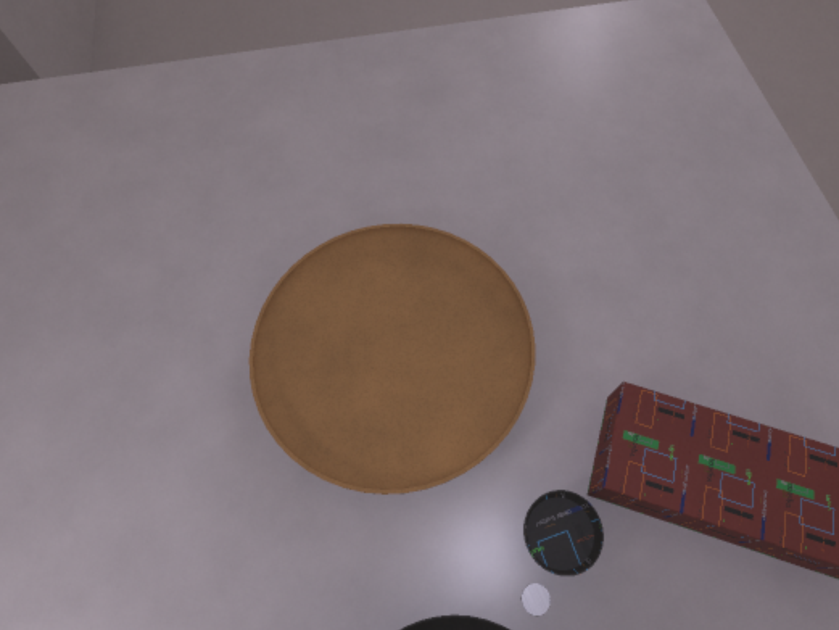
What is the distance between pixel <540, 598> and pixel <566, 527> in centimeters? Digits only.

5.8

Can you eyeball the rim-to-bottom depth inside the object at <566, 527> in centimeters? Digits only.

1.6

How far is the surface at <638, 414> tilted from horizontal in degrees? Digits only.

0

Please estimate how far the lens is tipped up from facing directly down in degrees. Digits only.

24

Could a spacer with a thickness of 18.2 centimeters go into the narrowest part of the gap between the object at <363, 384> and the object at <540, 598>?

no

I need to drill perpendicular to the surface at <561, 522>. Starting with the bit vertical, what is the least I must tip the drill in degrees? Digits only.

0

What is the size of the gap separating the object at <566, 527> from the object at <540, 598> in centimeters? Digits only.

1.3

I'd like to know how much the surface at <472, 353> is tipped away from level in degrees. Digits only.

0

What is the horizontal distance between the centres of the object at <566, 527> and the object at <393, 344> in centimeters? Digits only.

21.6

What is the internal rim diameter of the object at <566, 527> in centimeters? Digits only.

6.2

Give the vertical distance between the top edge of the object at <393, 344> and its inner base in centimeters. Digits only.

1.6

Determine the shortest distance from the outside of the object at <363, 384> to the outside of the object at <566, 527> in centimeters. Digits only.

5.2

